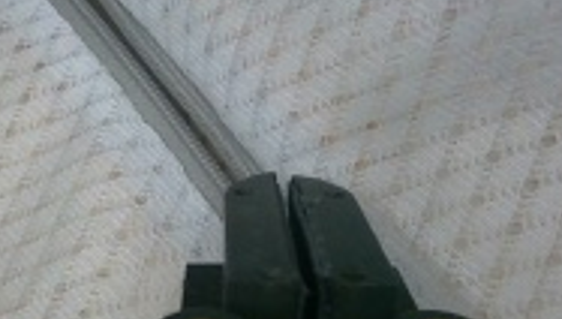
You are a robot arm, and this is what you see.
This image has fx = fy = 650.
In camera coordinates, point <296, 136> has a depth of 0.108 meters.
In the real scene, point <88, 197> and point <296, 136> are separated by 0.036 meters, point to point.
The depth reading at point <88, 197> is 0.107 meters.
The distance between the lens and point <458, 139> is 0.114 meters.
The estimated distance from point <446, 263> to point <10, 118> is 0.081 meters.
